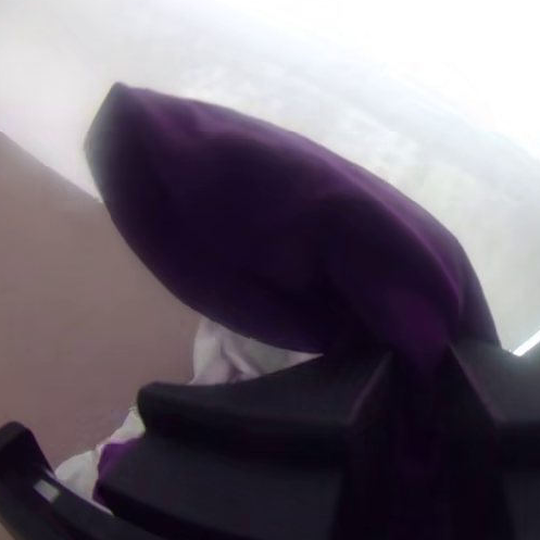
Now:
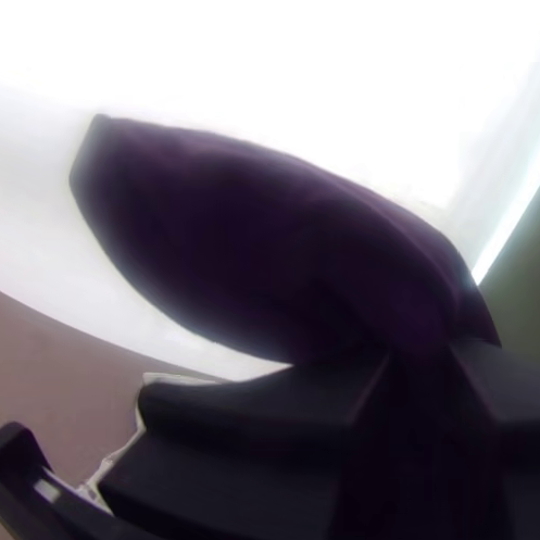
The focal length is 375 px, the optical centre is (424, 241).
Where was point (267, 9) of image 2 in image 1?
out of view
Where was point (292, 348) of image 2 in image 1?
on the gripper
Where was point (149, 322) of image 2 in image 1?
hidden
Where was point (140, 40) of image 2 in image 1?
out of view
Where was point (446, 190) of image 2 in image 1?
out of view
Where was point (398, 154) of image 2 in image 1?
out of view
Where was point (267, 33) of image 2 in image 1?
out of view
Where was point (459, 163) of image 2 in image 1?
out of view
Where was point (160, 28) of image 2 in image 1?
out of view
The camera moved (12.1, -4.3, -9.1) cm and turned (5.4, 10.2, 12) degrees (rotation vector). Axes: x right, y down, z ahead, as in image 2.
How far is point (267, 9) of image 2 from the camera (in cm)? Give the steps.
Match in image 1: out of view, so can't triangulate
Depth ≈ 37.1 cm
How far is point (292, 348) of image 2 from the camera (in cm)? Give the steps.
Match in image 1: it moves with the camera, so can't triangulate
Depth ≈ 9.8 cm
